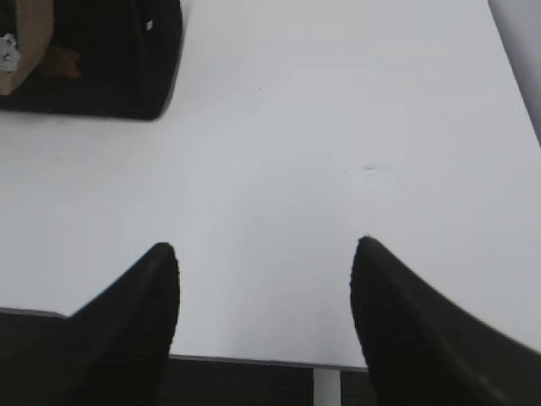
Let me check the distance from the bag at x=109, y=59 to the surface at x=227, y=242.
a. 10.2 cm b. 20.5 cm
b
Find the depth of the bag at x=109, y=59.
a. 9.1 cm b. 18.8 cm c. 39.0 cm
c
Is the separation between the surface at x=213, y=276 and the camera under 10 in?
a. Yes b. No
b
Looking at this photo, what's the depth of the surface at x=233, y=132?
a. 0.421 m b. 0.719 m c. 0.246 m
a
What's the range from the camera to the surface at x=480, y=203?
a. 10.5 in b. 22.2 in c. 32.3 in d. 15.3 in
d
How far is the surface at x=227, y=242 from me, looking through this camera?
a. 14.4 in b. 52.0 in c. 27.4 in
a
